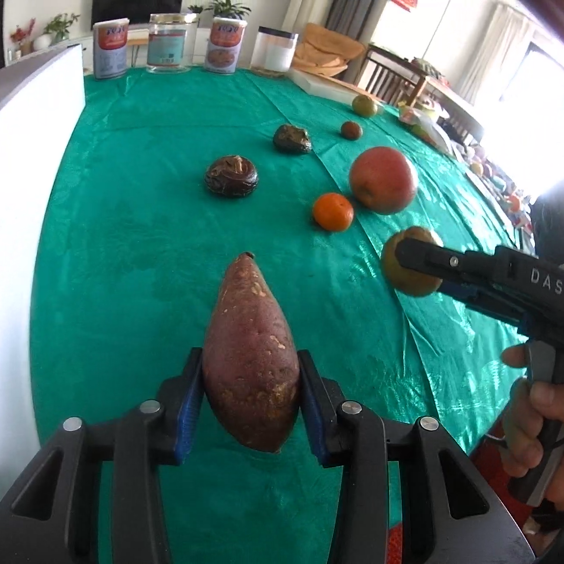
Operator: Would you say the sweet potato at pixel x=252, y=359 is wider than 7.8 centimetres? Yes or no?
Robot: no
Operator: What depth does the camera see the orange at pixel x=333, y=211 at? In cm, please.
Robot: 18.8 centimetres
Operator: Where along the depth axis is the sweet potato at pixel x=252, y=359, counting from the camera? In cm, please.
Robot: 9.0 centimetres
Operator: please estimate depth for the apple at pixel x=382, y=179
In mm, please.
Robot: 195 millimetres
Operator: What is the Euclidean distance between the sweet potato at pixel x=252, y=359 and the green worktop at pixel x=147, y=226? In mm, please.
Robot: 127 millimetres
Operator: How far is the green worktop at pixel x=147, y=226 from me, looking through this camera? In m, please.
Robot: 0.171 metres
